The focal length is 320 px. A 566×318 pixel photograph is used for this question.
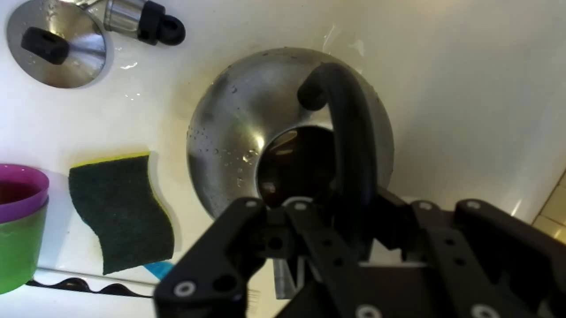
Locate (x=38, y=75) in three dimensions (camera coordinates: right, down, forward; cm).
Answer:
(-22.0, -7.6, 29.0)

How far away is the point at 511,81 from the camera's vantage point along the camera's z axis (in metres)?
0.35

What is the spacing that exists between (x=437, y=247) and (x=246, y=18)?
29.2cm

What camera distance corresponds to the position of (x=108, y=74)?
309 millimetres

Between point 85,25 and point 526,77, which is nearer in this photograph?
point 85,25

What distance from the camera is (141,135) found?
12.99 inches

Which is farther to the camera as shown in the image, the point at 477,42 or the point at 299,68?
the point at 477,42

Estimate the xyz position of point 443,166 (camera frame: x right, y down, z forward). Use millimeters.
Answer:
(180, 7, 371)

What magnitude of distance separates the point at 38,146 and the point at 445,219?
1.172ft

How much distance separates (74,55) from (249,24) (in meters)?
0.16

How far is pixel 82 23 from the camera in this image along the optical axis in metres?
0.29

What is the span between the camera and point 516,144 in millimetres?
375

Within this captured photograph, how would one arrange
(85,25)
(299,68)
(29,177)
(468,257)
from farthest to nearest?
(29,177), (85,25), (299,68), (468,257)

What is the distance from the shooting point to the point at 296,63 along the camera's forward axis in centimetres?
25.4

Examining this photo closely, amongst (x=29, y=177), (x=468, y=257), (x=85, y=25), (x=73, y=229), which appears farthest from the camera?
(x=73, y=229)

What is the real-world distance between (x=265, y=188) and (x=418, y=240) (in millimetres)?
151

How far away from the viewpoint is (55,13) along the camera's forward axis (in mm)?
282

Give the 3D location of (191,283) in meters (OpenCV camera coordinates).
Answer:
(-0.025, 0.033, 0.086)

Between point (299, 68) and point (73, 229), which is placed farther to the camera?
point (73, 229)

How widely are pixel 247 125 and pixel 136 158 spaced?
0.14 metres

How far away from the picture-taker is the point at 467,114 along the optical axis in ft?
1.18

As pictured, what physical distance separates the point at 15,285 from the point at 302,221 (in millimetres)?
331

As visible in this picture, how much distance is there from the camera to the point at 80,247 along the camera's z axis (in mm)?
347
